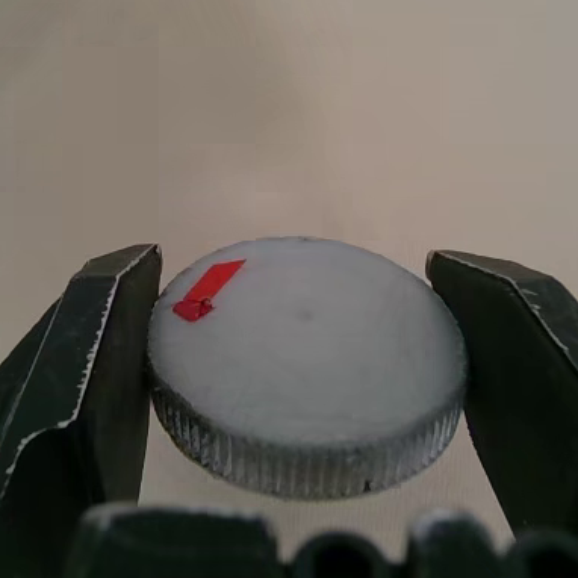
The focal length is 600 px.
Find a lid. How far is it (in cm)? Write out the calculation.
Location: (304, 360)
Endpoints: (148, 353), (465, 385)
Size in pixels = sqrt((465 - 148)**2 + (385 - 353)**2) = 319 px
Actual size ~ 4.3 cm
Depth = focal length * actual size / size in pixels = 600 * 4.3 / 319 = 8.1 cm
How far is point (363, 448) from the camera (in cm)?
6.9
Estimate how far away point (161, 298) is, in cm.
9.0
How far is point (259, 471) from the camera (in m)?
0.07
